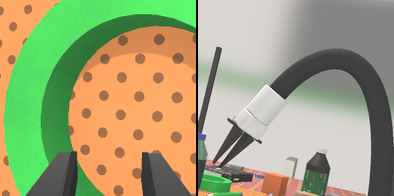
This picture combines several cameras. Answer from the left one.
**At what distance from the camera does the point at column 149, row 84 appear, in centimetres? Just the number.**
16.7

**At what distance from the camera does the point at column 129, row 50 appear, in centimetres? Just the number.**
17.1

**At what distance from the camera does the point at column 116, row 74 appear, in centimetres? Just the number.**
17.3

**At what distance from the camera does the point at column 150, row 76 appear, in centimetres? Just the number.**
16.7

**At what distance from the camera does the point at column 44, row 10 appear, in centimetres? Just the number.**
18.6

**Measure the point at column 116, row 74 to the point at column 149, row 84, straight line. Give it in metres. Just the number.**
0.015

